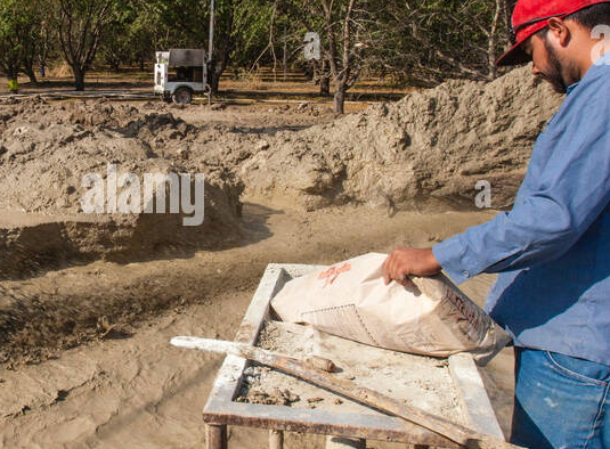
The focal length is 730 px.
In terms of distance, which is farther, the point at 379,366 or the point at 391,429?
the point at 379,366

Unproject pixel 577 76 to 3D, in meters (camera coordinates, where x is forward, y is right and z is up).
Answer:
(2.41, 0.78, 0.44)

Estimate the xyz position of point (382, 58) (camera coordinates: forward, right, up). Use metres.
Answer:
(16.88, 1.56, 3.63)

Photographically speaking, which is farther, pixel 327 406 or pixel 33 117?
pixel 33 117

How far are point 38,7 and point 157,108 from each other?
7.01 meters

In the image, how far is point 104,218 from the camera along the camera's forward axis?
6.28 meters

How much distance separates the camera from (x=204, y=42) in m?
26.2

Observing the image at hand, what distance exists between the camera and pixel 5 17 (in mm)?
20764

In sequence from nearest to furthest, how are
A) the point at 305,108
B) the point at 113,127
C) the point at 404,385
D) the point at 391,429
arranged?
the point at 391,429
the point at 404,385
the point at 113,127
the point at 305,108

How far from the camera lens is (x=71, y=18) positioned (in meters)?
21.2

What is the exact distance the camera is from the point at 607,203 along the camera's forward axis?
2.14 m

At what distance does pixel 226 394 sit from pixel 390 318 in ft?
1.90

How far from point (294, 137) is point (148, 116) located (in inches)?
91.5

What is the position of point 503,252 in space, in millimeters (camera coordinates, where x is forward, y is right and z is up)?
(2109, 506, -77)

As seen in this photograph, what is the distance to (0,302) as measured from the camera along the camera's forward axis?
528 centimetres

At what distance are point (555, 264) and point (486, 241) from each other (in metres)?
0.29

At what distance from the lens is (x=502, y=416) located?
450 cm

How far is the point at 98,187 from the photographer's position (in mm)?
6388

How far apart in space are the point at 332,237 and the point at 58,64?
85.2 ft

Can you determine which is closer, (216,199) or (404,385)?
(404,385)

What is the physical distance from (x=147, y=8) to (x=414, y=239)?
56.9 feet

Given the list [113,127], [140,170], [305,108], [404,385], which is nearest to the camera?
[404,385]

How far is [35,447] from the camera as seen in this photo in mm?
3910
